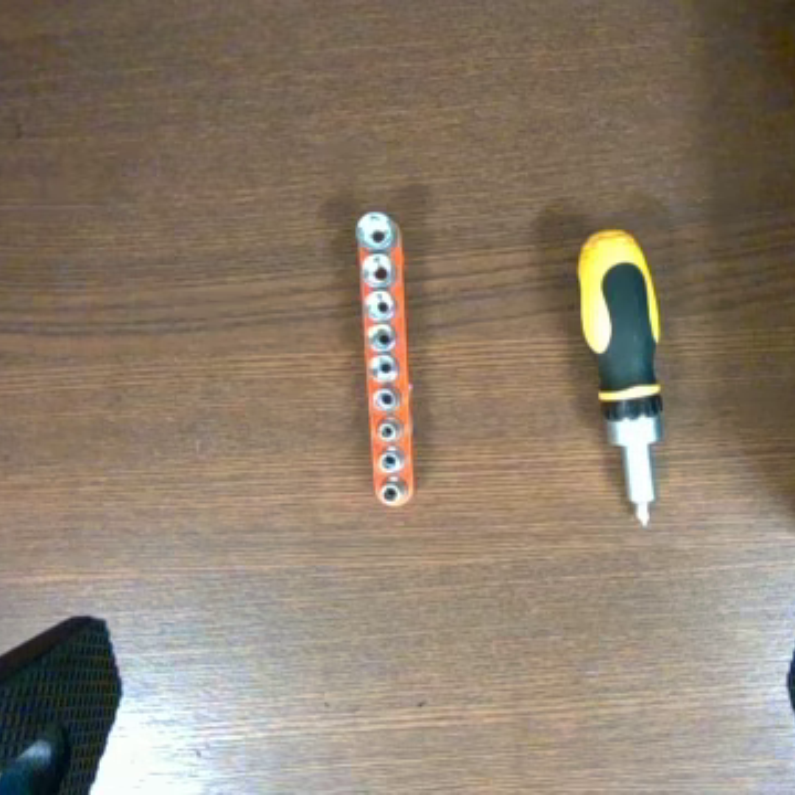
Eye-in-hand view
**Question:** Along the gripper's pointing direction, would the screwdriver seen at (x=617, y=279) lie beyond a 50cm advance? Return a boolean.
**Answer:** false

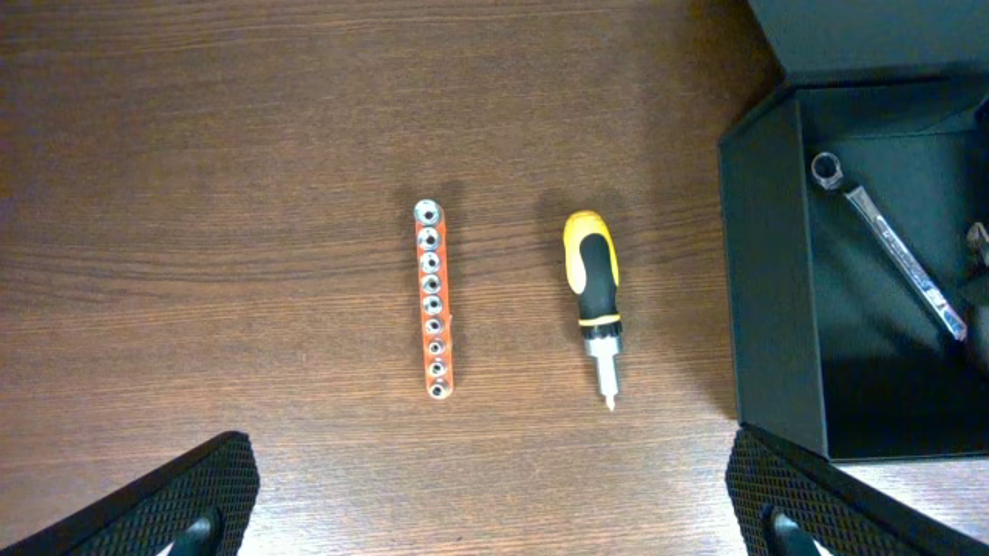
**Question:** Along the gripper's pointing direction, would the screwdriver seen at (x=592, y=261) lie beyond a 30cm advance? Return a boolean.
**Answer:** false

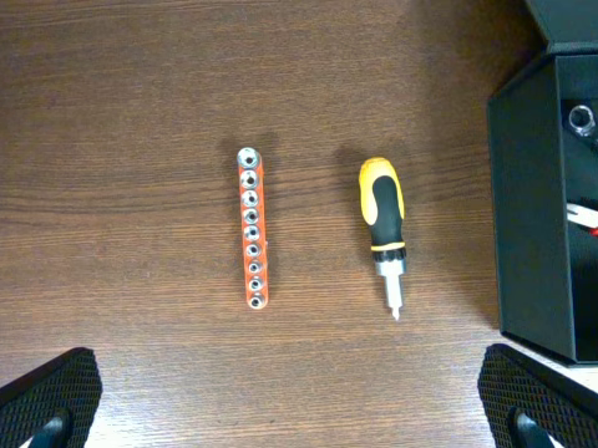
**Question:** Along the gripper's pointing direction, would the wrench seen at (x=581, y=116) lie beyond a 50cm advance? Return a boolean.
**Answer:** false

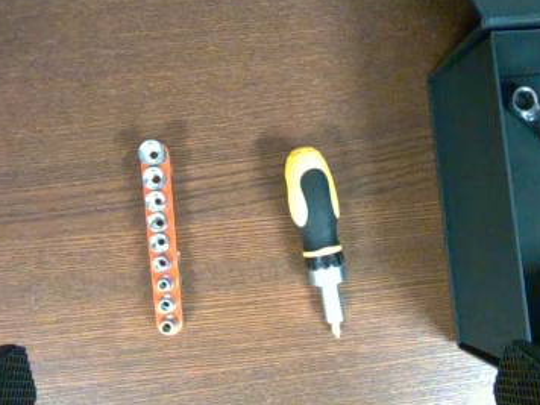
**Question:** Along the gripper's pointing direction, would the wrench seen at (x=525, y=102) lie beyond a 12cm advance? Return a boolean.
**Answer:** true

